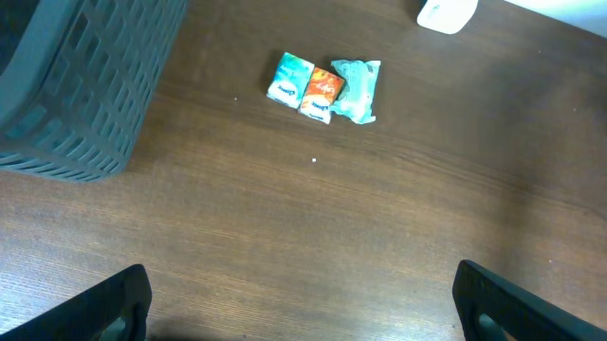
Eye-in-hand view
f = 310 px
the spot at [212, 184] range from camera ... 435 mm.
depth to the spot at [494, 239] ... 506 mm.
the spot at [286, 106] z-depth ... 484 mm.
